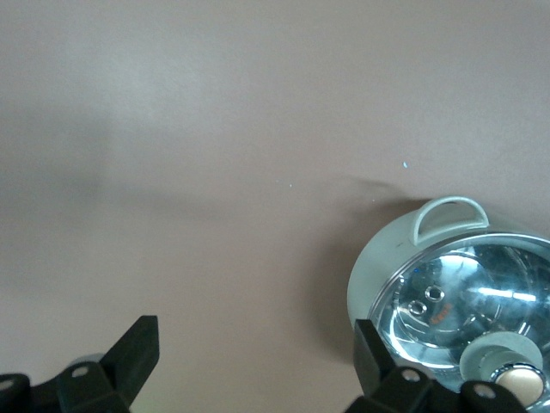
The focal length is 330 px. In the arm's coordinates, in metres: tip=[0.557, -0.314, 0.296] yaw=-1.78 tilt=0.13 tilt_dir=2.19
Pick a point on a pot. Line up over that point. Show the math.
Pot: pixel (449, 281)
Going straight down, the gripper lands at: (289, 215)
Gap right in the image ≈ 0.204 m
Gap up in the image ≈ -0.077 m
Image right, in the arm's axes = (cos(yaw), sin(yaw)) = (cos(-1.78), sin(-1.78)) = (-0.208, -0.978)
Image up, in the arm's axes = (-sin(yaw), cos(yaw)) = (0.978, -0.208)
Move = gap right × image right + gap up × image up = 0.204 × (-0.208, -0.978) + (-0.077) × (0.978, -0.208) = (-0.118, -0.183) m
Target = tip + move = (0.557, -0.314) + (-0.118, -0.183) = (0.439, -0.497) m
Length of the move = √((-0.118)² + (-0.183)²) = 0.218 m
Already lined up (within 0.02 m)? 0.218 ≥ 0.02, so no
